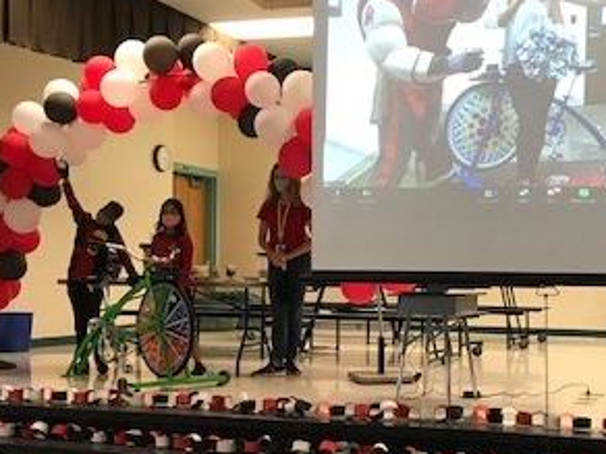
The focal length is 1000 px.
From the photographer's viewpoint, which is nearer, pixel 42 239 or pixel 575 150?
pixel 575 150

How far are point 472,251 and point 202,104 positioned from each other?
7.90 ft

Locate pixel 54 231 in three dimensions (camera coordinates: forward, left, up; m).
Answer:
(9.52, 2.29, -0.05)

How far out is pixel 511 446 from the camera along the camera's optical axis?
3.87 meters

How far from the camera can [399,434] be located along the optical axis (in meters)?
4.05

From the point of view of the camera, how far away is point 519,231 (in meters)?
3.62

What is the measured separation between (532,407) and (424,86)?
2.10 metres

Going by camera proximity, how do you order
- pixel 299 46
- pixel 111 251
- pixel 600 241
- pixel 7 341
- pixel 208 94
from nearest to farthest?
pixel 600 241, pixel 208 94, pixel 111 251, pixel 7 341, pixel 299 46

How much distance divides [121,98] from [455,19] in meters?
2.68

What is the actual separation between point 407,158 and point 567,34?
74cm

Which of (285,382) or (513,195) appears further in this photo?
(285,382)

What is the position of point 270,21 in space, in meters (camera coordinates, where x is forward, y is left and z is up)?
(9.49, 0.29, 1.91)

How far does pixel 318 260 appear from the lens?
3932mm

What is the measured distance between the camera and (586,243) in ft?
11.6

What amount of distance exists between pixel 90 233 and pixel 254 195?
5407mm

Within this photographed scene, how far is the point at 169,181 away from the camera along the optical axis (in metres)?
11.2

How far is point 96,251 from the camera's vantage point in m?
6.89

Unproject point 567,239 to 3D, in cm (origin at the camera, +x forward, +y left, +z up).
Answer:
(357, -96, -4)

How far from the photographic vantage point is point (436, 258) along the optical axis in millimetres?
3739

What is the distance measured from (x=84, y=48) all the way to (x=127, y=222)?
252 centimetres

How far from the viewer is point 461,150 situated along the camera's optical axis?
3.72 metres

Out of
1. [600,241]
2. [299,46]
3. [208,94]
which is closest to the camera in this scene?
[600,241]
